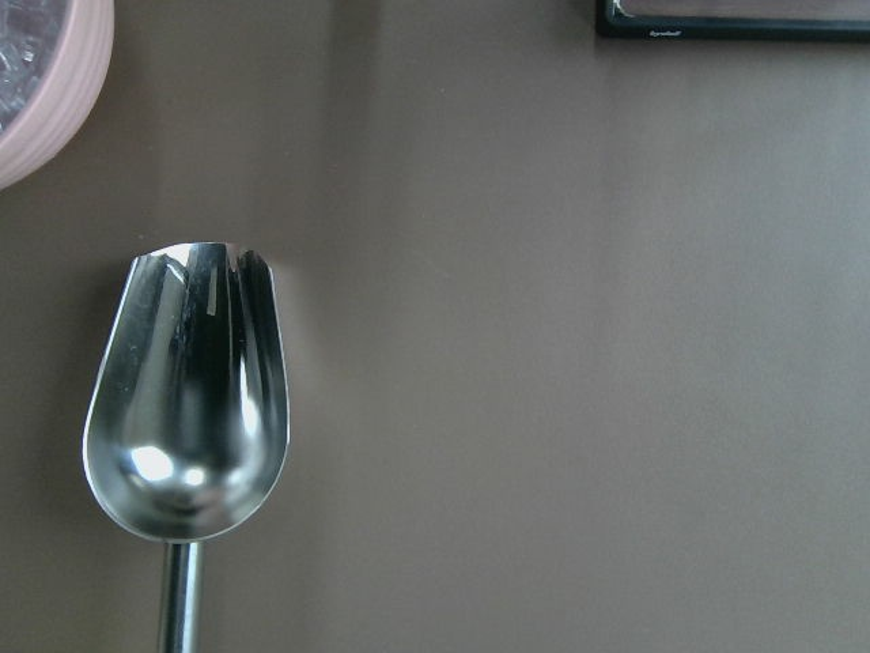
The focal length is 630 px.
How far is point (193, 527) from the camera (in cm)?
29.9
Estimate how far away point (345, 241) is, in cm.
33.4
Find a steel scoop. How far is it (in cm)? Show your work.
Location: (185, 429)
Opposite edges: (88, 419), (280, 470)
Apparent size = sqrt((280 - 88)^2 + (470 - 419)^2) = 199 px
Real size ≈ 9.5 cm
Depth = focal length * real size / apparent size = 630 * 9.5 / 199 = 30.1 cm
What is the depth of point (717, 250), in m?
0.337
